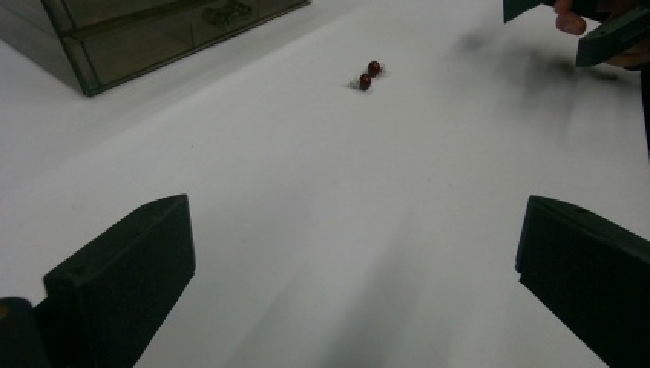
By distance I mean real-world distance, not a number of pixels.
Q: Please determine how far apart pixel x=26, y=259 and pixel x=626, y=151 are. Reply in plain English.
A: Straight-line distance, pixel x=26, y=259 to pixel x=626, y=151: 367mm.
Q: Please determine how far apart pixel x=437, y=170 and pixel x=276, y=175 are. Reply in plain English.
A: Straight-line distance, pixel x=437, y=170 to pixel x=276, y=175: 97mm.
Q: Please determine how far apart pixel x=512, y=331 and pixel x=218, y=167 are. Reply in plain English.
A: Straight-line distance, pixel x=512, y=331 to pixel x=218, y=167: 160mm.
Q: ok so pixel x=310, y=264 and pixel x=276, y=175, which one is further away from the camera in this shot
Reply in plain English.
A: From the camera's viewpoint, the farther of pixel x=310, y=264 and pixel x=276, y=175 is pixel x=276, y=175.
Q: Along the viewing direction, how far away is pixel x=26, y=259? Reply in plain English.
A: The camera depth at pixel x=26, y=259 is 132mm.
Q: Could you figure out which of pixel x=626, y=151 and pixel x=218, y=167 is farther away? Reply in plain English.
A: Between pixel x=218, y=167 and pixel x=626, y=151, the one that lies farther from the camera is pixel x=626, y=151.
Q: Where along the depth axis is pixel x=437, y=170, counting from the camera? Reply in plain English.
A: From where the picture was taken, pixel x=437, y=170 is about 201mm away.
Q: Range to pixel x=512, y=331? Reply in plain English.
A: As far as I can tell, pixel x=512, y=331 is 141mm from the camera.
